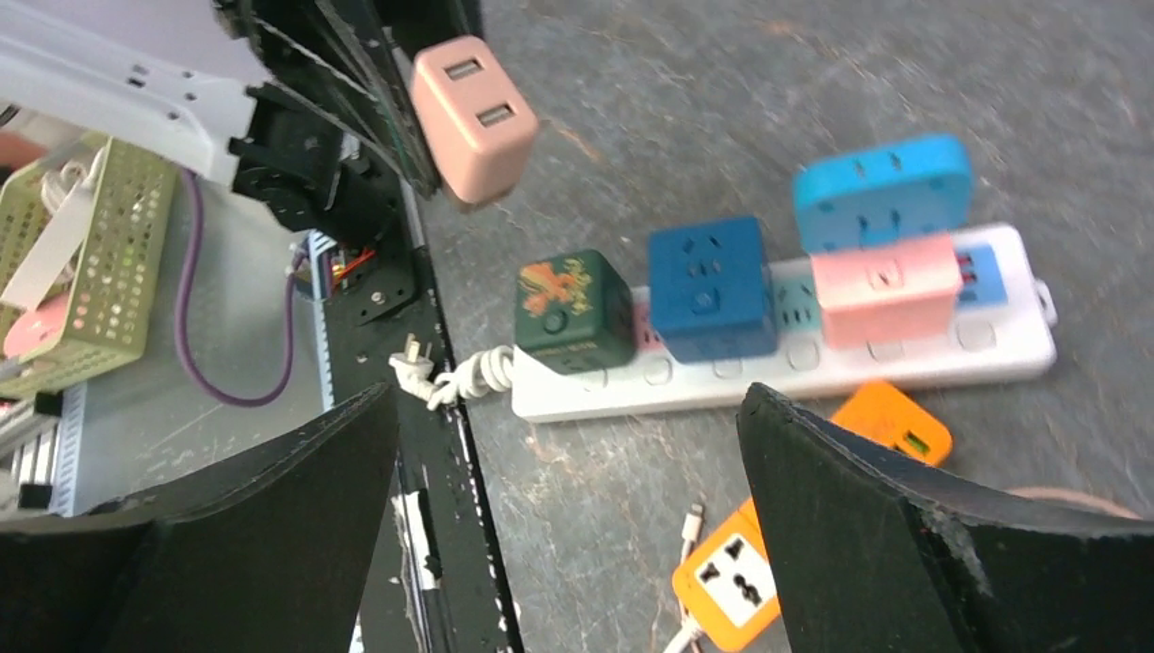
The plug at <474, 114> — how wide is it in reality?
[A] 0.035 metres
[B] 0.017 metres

[A]

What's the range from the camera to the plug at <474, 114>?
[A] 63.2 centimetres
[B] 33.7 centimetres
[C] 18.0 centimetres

[C]

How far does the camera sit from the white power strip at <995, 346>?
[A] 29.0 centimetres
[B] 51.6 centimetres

[A]

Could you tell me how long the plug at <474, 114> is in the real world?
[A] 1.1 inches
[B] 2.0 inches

[B]

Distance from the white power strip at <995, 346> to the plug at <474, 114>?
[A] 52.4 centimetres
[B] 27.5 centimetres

[B]

